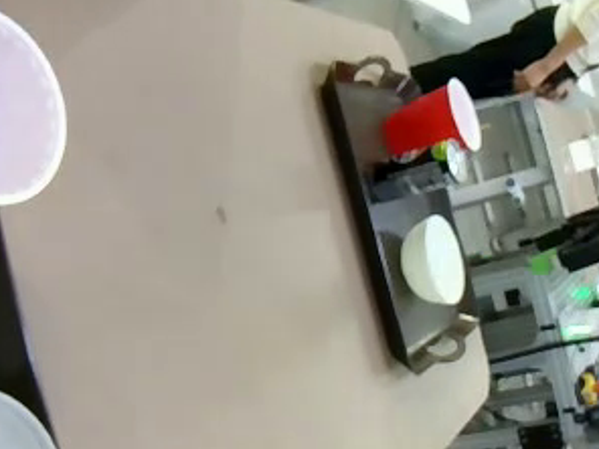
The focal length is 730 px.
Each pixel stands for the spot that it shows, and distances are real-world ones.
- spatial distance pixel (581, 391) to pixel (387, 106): 176.0 centimeters
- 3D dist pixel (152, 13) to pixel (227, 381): 32.6 centimeters
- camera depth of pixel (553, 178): 227.2 centimeters
